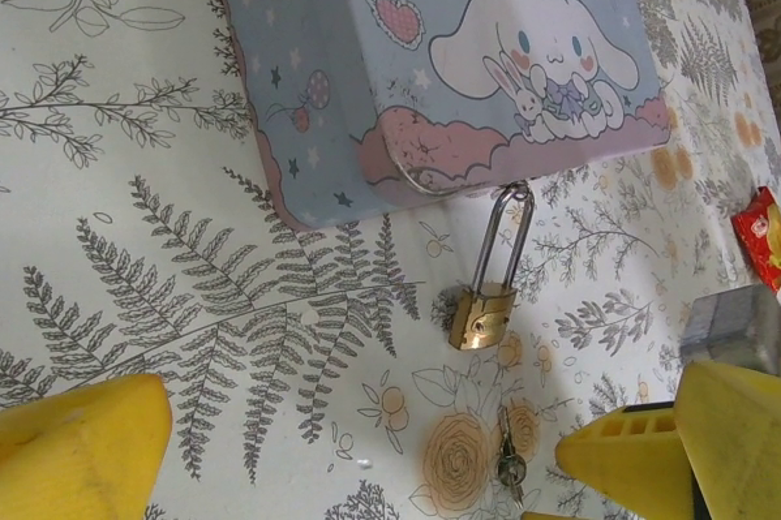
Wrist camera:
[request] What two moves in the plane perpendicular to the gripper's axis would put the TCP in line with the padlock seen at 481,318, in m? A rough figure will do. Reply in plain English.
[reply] In gripper coordinates, pointing the fingers straight at the padlock seen at 481,318 calls for a shift of 0.03 metres right and 0.06 metres down.
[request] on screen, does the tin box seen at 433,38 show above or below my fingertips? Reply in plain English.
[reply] The tin box seen at 433,38 appears above the fingertips in the 2D image.
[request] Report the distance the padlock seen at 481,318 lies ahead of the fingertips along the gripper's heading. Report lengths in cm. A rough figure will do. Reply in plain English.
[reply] The approach depth from the fingertips to the padlock seen at 481,318 is about 10 centimetres.
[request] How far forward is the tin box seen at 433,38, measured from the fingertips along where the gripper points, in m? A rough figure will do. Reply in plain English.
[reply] The forward offset of the tin box seen at 433,38 from the gripper's fingertips along the approach axis is 0.08 metres.
